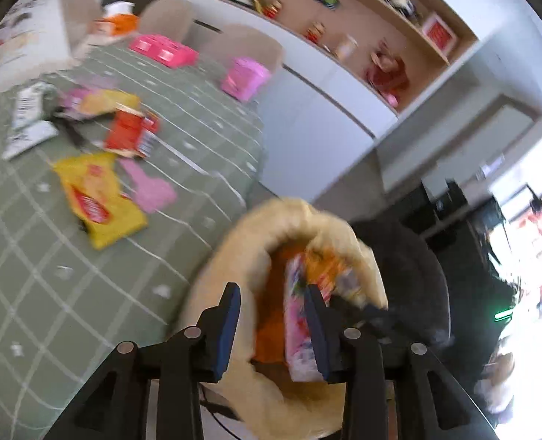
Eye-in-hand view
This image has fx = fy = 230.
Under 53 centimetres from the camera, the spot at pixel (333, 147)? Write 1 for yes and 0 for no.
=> 0
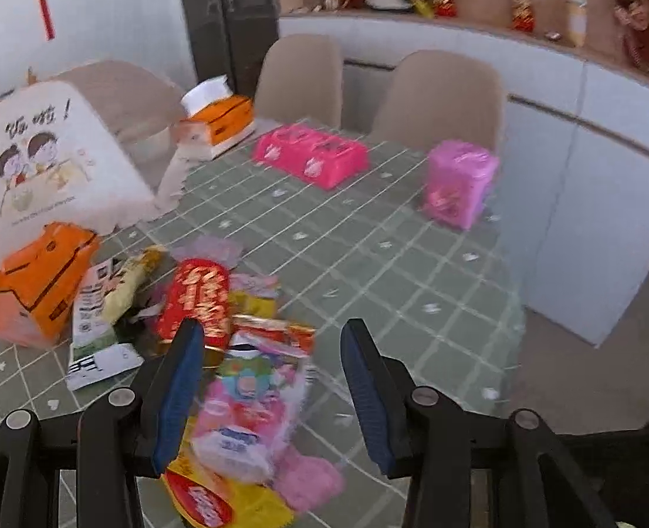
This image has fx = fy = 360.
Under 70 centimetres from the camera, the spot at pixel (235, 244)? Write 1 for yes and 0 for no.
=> 1
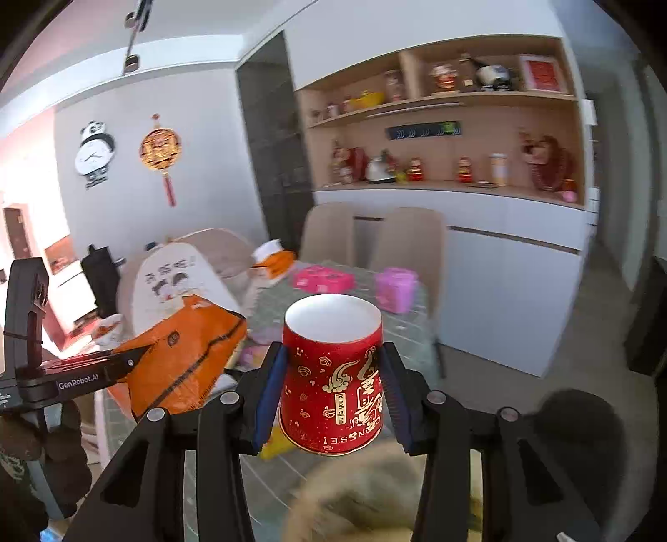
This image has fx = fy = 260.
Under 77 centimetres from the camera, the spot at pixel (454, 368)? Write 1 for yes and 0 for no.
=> 0
